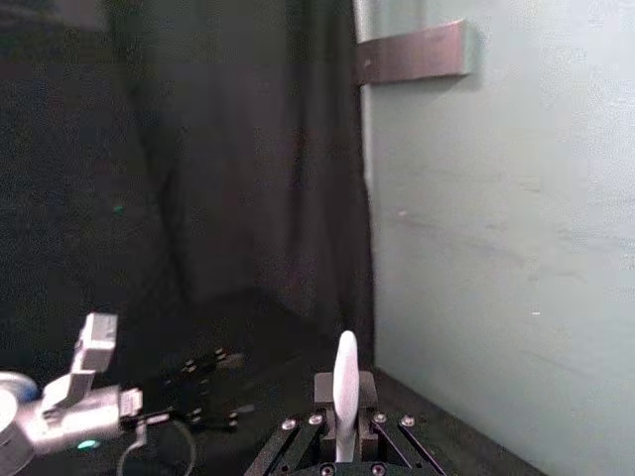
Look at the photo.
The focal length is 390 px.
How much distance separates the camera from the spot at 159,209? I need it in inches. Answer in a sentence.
From where the picture was taken, the spot at 159,209 is about 33 in away.
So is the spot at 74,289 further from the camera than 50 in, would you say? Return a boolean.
False
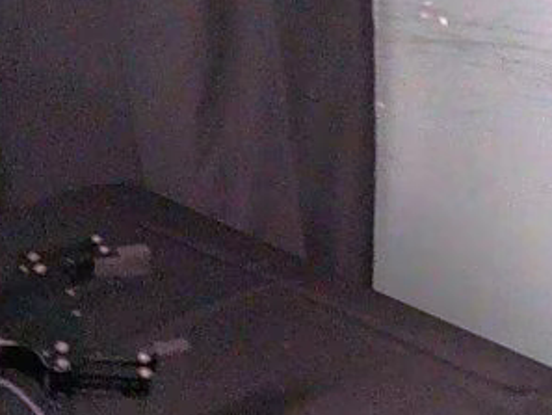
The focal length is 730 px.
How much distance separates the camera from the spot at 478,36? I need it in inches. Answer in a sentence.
From where the picture was taken, the spot at 478,36 is about 33 in away.
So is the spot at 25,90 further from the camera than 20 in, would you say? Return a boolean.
True
